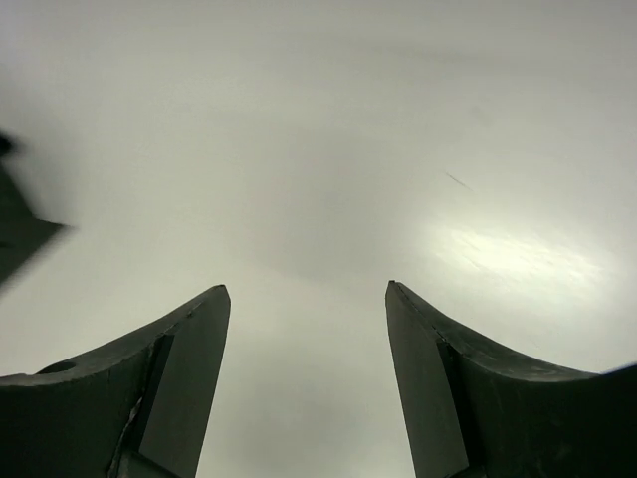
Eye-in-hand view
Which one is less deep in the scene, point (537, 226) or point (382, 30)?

Point (537, 226) is nearer.

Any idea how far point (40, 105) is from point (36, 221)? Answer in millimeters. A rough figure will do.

139 mm

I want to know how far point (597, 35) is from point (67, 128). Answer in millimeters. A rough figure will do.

About 429 mm.

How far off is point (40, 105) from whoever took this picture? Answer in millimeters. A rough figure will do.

It's about 365 mm away.

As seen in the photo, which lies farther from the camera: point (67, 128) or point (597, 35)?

Probably point (67, 128).

